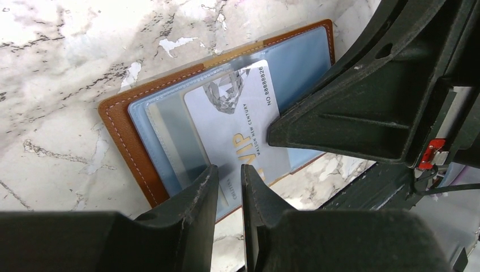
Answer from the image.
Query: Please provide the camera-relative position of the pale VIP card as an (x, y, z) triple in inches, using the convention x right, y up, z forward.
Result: (-0.2, 0.7, 5.7)
